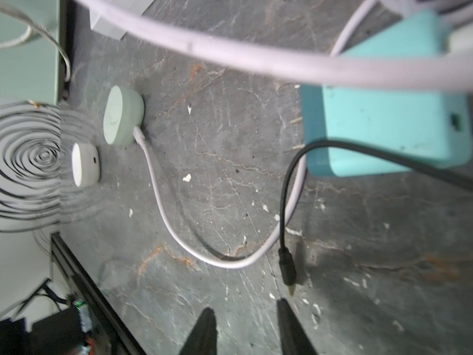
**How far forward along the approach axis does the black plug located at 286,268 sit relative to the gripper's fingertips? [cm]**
1.8 cm

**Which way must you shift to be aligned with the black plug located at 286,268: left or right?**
Right

